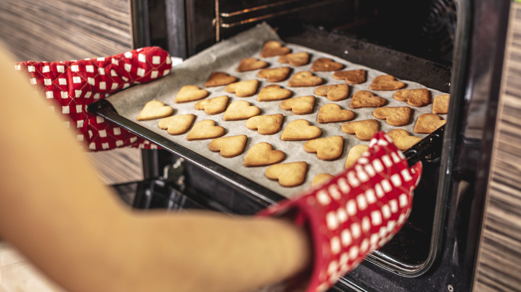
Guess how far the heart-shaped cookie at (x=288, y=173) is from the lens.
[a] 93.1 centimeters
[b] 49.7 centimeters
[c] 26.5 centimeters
a
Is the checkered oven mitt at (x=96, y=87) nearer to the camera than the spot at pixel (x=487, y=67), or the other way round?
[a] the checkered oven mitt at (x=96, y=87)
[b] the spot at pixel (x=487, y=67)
b
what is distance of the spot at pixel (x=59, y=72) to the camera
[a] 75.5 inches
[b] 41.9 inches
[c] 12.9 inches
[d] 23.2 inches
b
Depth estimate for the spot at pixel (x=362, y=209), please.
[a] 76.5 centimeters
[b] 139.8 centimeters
a
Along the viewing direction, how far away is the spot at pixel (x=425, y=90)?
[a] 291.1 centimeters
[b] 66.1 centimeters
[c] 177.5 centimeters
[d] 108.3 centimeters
d
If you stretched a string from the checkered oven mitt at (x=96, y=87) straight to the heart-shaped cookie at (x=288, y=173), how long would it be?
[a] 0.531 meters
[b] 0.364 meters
b
